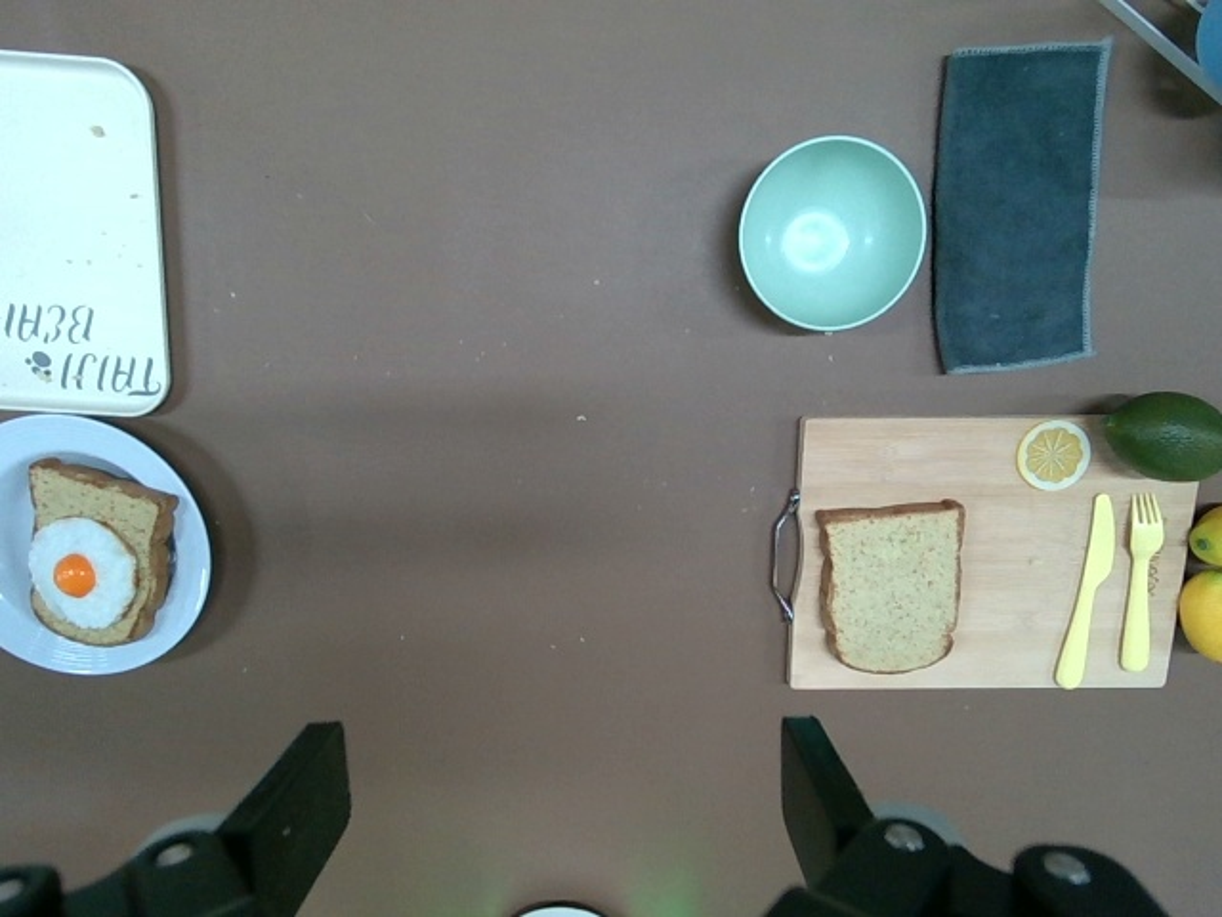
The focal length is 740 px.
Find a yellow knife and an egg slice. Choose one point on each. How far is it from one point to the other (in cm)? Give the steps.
Yellow knife: at (1100, 549), depth ≈ 60.7 cm
Egg slice: at (83, 568), depth ≈ 57.0 cm
Offset in the image plane ≈ 81.7 cm
Depth offset = 60.7 − 57.0 = 3.7 cm
Total distance = √(offset in the image plane² + depth offset²) = √(81.7² + 3.7²) = 81.8 cm
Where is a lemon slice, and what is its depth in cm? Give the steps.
Location: (1054, 449)
Edges: (1018, 455), (1089, 455)
Size in pixels = 1089 − 1018 = 71 px
Actual size ≈ 5.7 cm
Distance = focal length × actual size / size in pixels = 740 × 5.7 / 71 = 59.4 cm
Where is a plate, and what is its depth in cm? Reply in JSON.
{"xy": [79, 440], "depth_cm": 58.3}
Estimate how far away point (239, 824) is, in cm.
11.3
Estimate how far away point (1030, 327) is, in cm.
57.9
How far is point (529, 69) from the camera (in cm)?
54.7
